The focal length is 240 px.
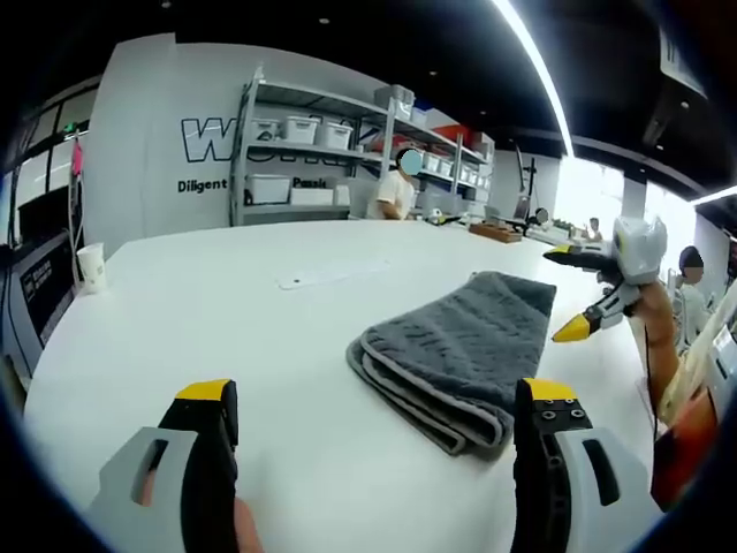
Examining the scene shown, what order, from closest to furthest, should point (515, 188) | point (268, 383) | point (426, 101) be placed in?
point (268, 383) < point (426, 101) < point (515, 188)

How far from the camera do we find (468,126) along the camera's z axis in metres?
4.433

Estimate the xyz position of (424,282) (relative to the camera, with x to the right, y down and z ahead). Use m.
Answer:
(0.101, 0.013, 0.476)

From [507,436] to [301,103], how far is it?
288.1 cm

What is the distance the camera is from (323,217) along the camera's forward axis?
2775 mm

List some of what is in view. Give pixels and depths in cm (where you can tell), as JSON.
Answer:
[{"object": "paper cup", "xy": [90, 267]}, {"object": "white table", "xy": [207, 311], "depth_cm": 27.8}, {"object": "person", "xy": [397, 190], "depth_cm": 190.7}, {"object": "grey quilted towel", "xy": [461, 346], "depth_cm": 25.4}, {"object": "flat white strip", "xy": [327, 274], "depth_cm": 46.1}, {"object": "wooden block", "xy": [495, 230], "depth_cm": 124.5}]

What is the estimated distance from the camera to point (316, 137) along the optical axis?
205.9 centimetres

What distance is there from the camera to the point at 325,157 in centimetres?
267.6

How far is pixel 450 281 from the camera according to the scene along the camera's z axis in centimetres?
50.0

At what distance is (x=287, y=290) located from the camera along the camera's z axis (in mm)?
375

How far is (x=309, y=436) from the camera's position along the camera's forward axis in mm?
149

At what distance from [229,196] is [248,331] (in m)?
2.447

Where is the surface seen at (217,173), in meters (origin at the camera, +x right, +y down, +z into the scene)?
(-1.571, -1.033, 1.934)

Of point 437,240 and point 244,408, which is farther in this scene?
point 437,240

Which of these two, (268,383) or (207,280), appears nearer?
(268,383)

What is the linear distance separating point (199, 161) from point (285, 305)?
7.987 ft

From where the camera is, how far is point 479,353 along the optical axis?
0.242 m

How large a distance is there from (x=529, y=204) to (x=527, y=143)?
4.282 m
